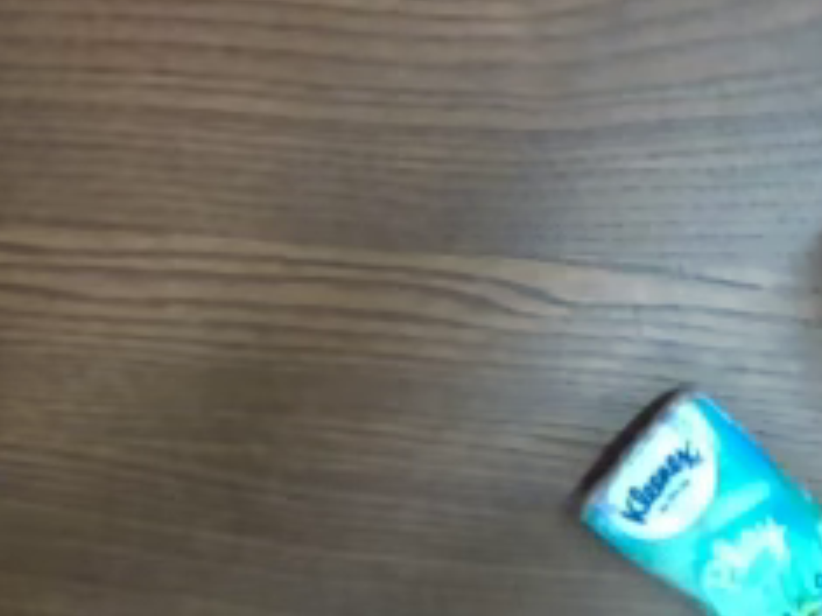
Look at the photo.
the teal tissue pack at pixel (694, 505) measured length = 7.3 cm.
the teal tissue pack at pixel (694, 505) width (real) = 4.6 cm.
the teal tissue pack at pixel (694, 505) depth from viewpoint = 33.0 cm.
